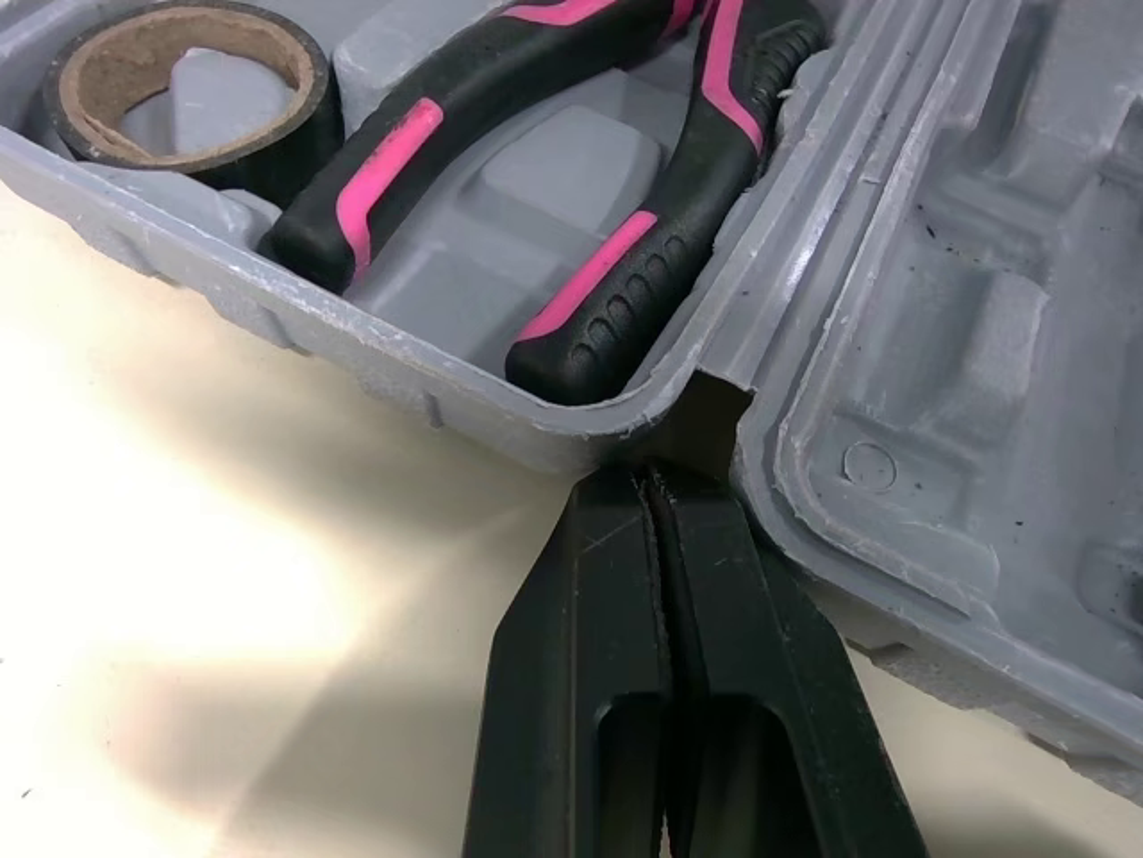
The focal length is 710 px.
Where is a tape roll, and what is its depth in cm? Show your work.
Position in the image: (120, 61)
Edges: (57, 56), (342, 124)
Span in the image = √((342 − 57)² + (124 − 56)²) = 293 px
True span ≈ 4.3 cm
Depth = focal length × true span ÷ span in the image = 710 × 4.3 ÷ 293 = 10.4 cm
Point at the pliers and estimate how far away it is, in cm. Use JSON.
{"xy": [581, 349], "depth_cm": 8.9}
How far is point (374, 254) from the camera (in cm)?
10.5
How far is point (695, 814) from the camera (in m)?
0.061
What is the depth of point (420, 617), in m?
0.100
